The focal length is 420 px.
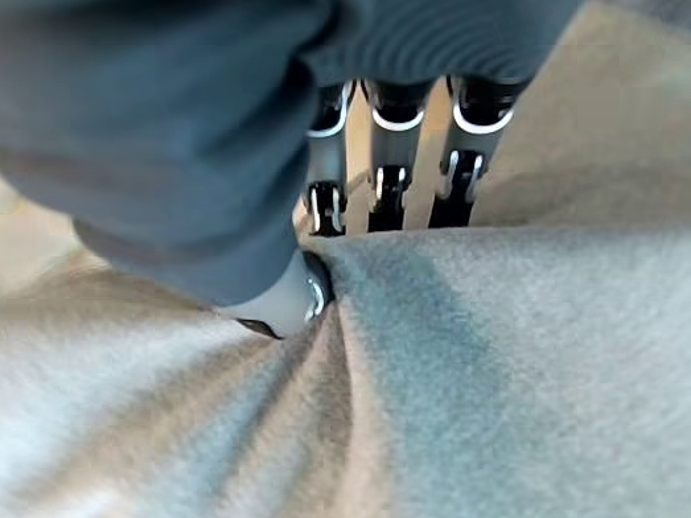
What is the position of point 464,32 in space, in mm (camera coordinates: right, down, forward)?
(18, -35, 71)

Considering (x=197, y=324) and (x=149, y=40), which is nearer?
(x=149, y=40)

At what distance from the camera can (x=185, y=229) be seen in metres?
0.063

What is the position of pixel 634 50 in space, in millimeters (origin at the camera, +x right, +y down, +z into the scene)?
(124, -89, 202)

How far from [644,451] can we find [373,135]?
0.343ft

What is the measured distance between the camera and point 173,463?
0.085m

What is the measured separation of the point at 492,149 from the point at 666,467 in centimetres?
8.9

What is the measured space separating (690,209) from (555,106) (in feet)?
0.234

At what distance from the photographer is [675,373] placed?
4.40 inches

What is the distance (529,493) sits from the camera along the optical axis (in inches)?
3.87

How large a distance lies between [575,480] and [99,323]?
0.384 feet

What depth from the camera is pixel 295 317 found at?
0.093 meters

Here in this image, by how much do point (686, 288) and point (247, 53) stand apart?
121mm

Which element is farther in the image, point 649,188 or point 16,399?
point 649,188

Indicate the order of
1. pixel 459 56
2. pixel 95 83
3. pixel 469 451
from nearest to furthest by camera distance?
pixel 95 83 < pixel 459 56 < pixel 469 451

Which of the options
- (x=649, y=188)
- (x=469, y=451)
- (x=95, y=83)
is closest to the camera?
(x=95, y=83)

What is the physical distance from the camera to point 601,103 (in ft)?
0.626

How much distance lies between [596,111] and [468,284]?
131 millimetres

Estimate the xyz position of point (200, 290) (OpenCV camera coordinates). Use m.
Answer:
(-0.028, 0.006, 0.078)

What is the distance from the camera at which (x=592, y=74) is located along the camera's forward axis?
0.201m

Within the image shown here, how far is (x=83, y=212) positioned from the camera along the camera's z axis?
5.8cm

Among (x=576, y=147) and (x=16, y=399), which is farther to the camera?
(x=576, y=147)

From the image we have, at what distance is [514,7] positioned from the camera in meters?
0.067
